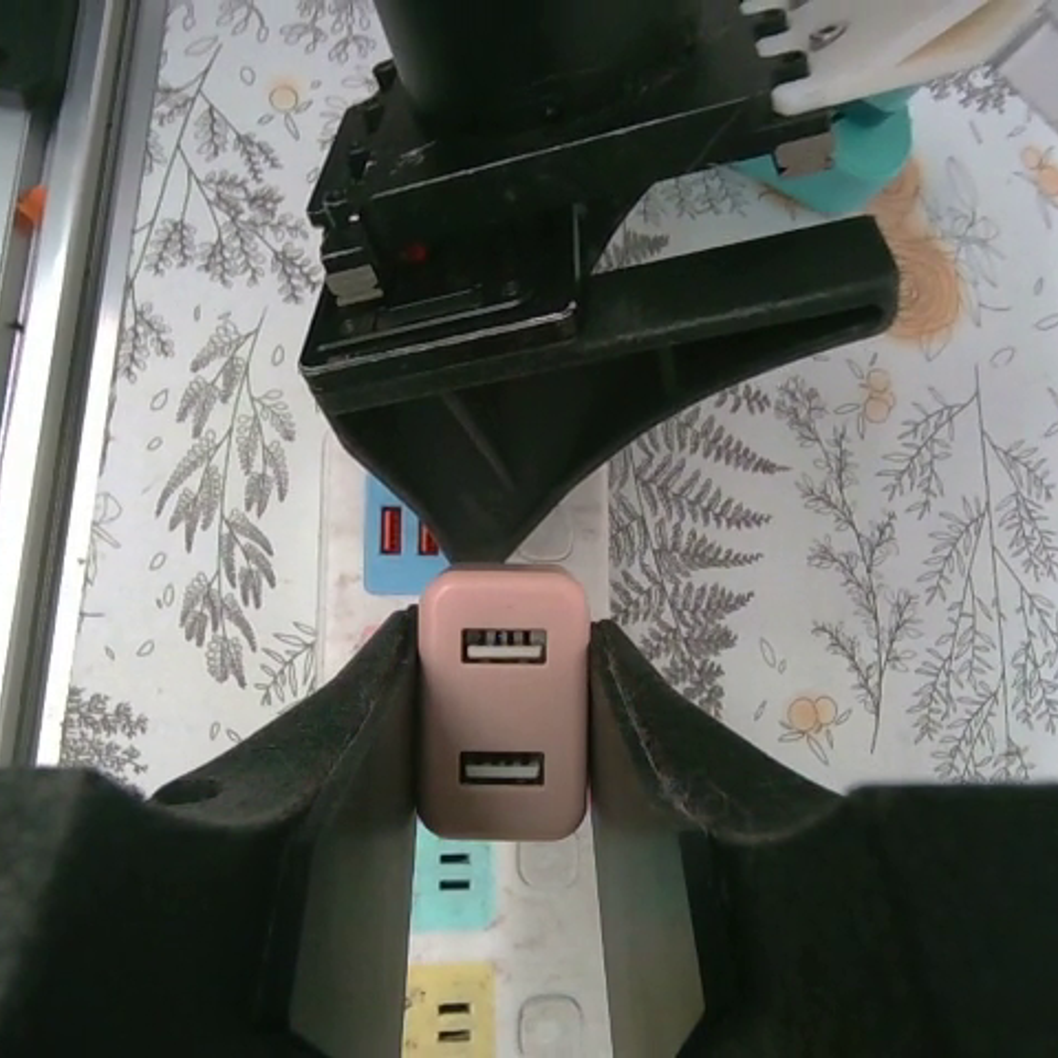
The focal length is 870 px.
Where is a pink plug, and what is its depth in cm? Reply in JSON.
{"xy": [501, 761], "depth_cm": 12.6}
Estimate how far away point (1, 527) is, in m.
0.24
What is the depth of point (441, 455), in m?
0.18
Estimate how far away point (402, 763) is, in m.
0.08
